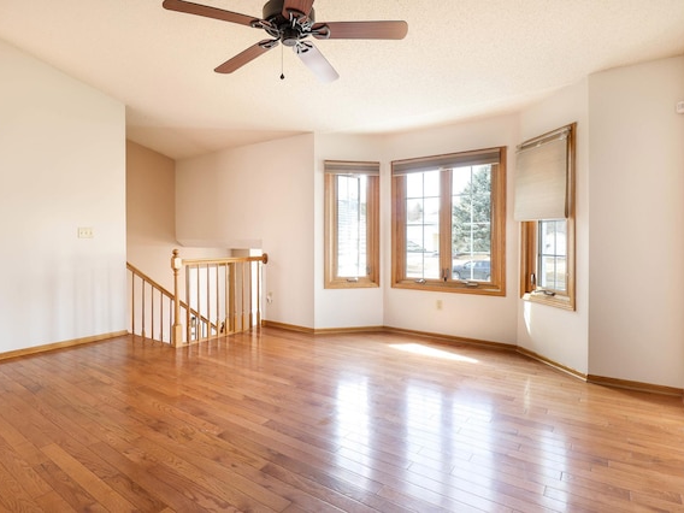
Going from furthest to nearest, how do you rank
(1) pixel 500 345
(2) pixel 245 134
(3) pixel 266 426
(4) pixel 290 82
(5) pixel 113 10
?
(2) pixel 245 134, (1) pixel 500 345, (4) pixel 290 82, (5) pixel 113 10, (3) pixel 266 426

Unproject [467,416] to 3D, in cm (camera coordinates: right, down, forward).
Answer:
(84, 107, 256)

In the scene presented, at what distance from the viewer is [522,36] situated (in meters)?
2.69

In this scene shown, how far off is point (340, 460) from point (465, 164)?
342 centimetres

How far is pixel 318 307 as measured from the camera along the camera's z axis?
4817 millimetres

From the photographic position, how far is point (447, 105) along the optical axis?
385 cm

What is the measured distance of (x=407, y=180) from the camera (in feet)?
15.6

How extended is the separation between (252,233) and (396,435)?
3889 millimetres

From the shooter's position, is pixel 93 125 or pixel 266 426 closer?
pixel 266 426

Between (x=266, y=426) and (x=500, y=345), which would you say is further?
(x=500, y=345)

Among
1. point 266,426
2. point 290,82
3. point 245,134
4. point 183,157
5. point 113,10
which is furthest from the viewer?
point 183,157

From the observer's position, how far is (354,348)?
417cm

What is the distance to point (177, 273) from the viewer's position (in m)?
4.08

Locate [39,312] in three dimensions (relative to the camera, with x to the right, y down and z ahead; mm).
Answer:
(-3161, 583, 3859)

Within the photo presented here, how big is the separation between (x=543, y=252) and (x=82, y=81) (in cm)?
527

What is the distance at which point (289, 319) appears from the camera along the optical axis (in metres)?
5.06

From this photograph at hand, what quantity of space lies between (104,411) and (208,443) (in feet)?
3.06

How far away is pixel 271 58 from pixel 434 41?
1.33 m

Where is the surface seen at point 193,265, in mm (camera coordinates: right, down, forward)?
(-1700, 103, 4272)

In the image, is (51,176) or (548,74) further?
(51,176)

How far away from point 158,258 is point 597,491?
663cm

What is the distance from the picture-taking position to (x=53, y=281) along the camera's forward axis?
3961 mm

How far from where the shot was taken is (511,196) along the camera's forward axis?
4.11m
